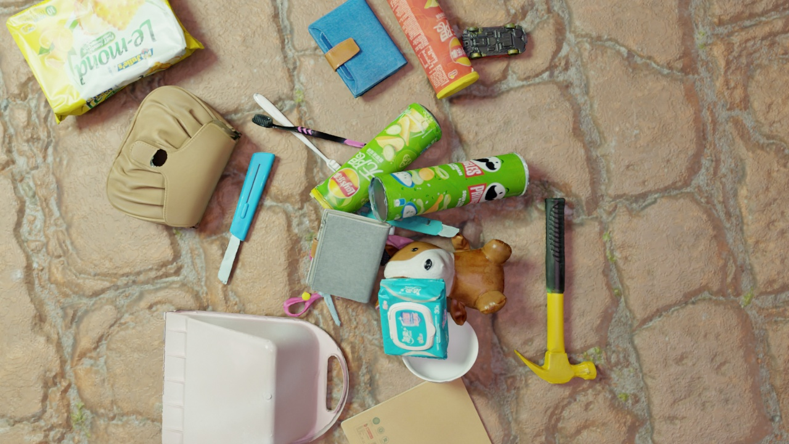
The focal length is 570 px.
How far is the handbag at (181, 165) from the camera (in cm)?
83.7
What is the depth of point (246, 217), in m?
0.877
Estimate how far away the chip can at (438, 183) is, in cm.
84.9
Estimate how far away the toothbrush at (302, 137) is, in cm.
88.8
